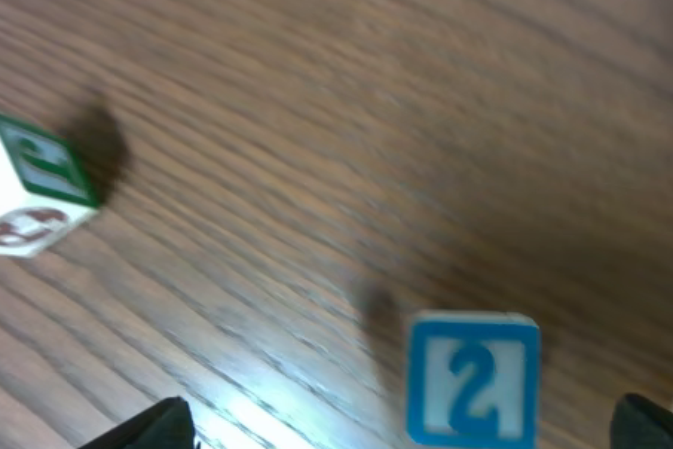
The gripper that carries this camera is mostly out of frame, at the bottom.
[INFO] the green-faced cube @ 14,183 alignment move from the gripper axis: left by 11 cm and up by 3 cm
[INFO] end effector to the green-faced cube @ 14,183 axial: 6 cm
